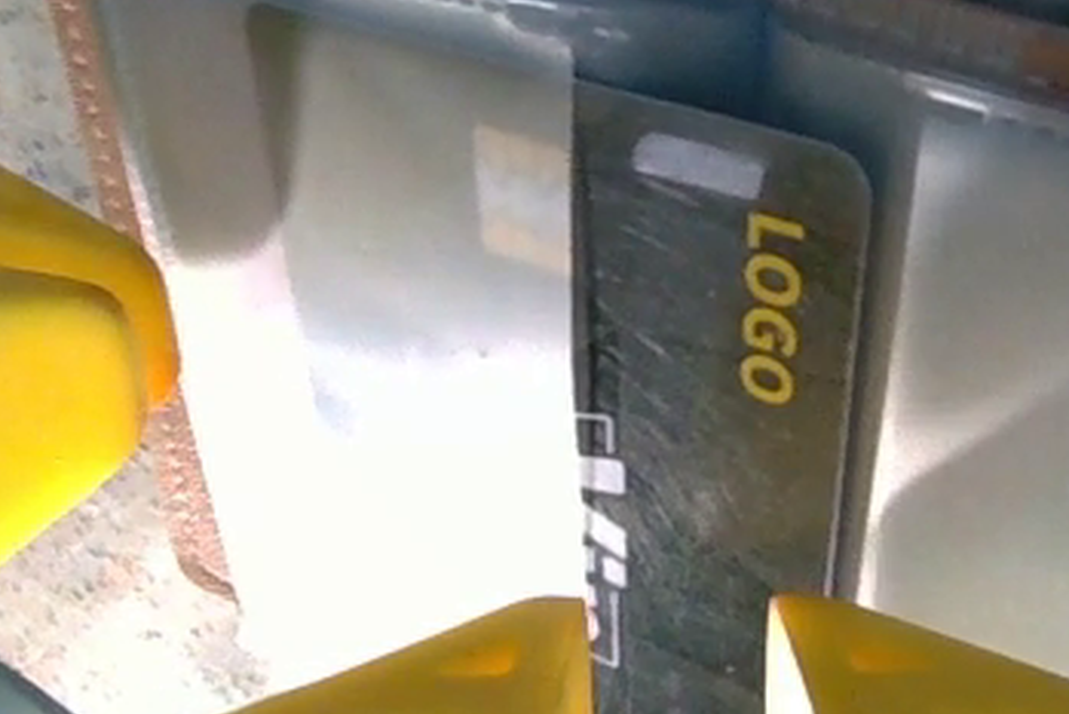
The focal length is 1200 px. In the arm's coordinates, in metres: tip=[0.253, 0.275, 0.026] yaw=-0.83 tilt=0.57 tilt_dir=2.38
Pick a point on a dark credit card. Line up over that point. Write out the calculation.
Dark credit card: pixel (712, 384)
Spot straight below the gripper: (740, 578)
Offset right in the image ≈ -0.003 m
Offset up in the image ≈ 0.019 m
Image right, in the arm's axes = (cos(yaw), sin(yaw)) = (cos(-0.83), sin(-0.83)) = (0.675, -0.738)
Image up, in the arm's axes = (-sin(yaw), cos(yaw)) = (0.738, 0.675)
Move = offset right * image right + offset up * image up = -0.003 * (0.675, -0.738) + 0.019 * (0.738, 0.675) = (0.012, 0.015) m
Goal = tip + move = (0.253, 0.275) + (0.012, 0.015) = (0.265, 0.290) m
Distance to move = sqrt(0.012^2 + 0.015^2) = 0.019 m
Lined up before the move (within 0.02 m)? 0.019 < 0.02, so yes
